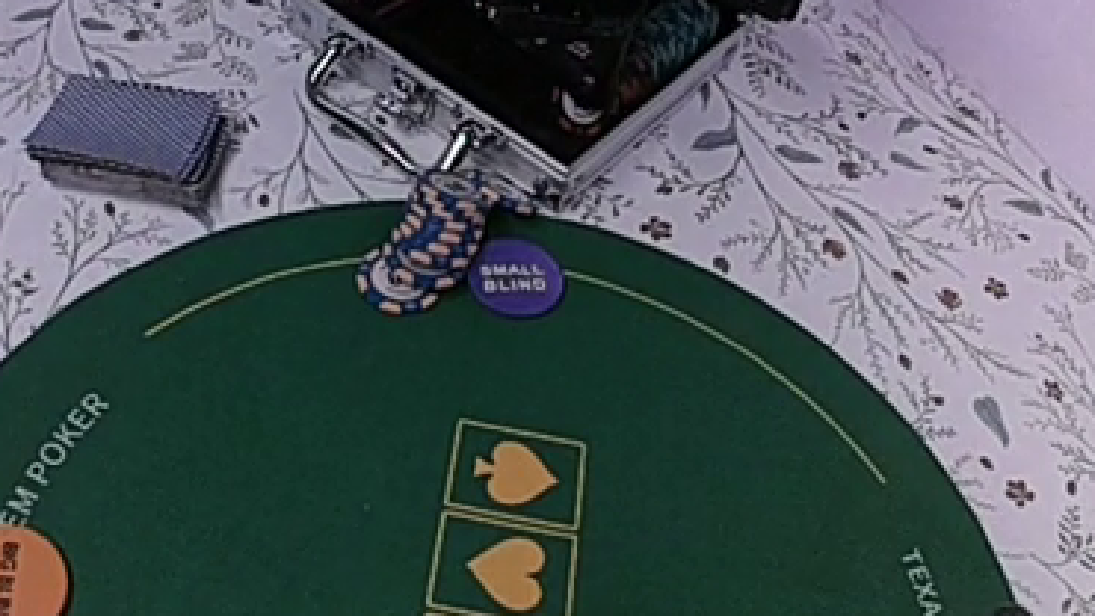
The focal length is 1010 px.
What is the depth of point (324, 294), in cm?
44.9
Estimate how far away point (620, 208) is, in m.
0.536
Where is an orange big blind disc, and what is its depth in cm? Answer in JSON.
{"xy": [10, 581], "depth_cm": 31.1}
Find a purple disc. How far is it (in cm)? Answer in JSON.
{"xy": [516, 279], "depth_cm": 47.7}
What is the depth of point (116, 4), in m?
0.563
